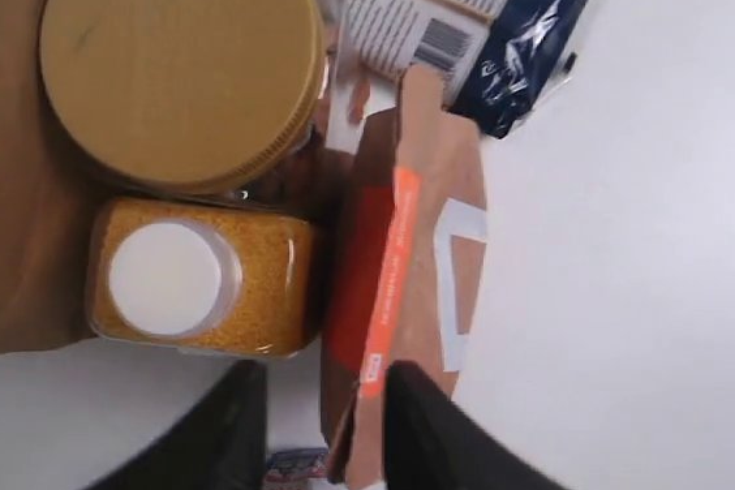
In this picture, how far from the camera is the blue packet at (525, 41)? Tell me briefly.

The camera is 12.6 inches from the blue packet at (525, 41).

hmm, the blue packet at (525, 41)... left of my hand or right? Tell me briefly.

Right, no doubt.

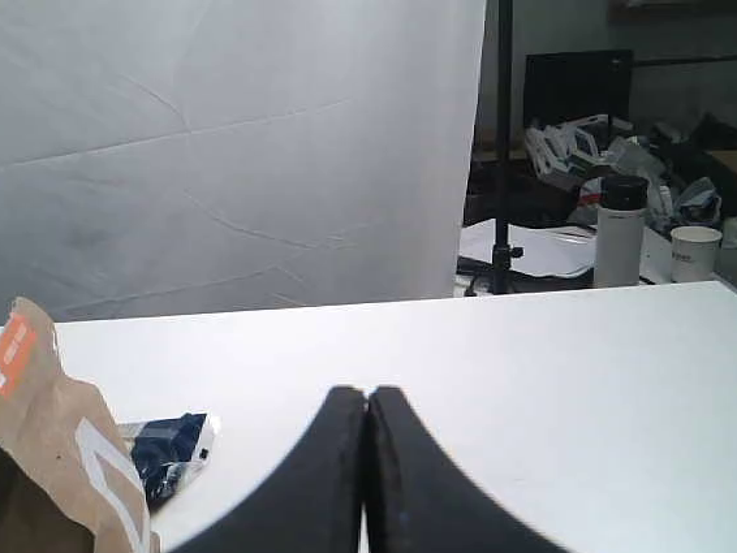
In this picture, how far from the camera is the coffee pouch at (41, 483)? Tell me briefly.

The camera is 9.9 inches from the coffee pouch at (41, 483).

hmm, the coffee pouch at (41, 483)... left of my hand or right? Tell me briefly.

Left, no doubt.

